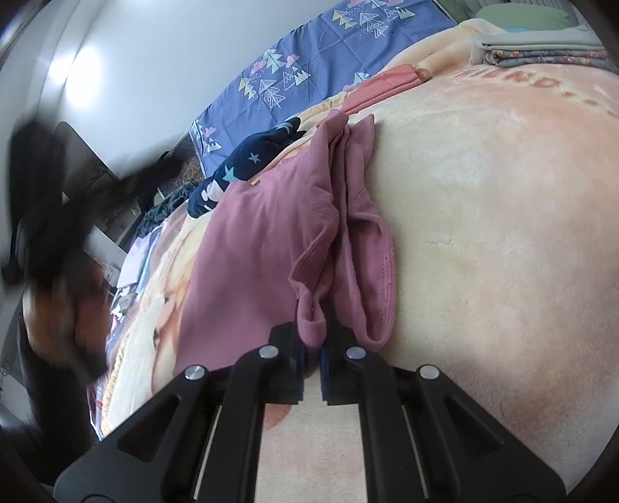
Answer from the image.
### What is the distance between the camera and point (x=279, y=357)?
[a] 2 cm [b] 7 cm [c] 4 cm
b

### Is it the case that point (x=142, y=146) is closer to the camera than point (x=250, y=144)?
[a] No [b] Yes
a

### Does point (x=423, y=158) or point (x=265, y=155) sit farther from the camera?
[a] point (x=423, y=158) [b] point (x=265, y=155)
b

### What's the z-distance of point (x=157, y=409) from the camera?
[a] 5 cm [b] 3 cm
a

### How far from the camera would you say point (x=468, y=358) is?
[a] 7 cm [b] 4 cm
a

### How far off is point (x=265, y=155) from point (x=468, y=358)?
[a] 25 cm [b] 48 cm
b

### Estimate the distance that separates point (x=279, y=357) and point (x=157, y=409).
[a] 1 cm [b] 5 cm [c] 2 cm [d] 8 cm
b

